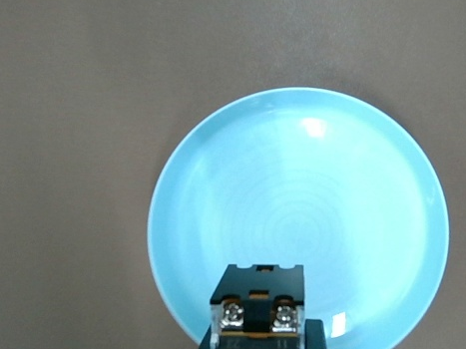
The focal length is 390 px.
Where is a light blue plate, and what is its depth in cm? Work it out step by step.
Location: (292, 176)
Opposite edges: (152, 201), (448, 240)
Apparent size = sqrt((448 - 152)**2 + (240 - 201)**2) = 299 px
Actual size ~ 18.5 cm
Distance = focal length * actual size / apparent size = 390 * 18.5 / 299 = 24.1 cm
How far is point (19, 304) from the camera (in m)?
0.27
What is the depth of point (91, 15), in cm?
23.7
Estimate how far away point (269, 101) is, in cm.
23.5
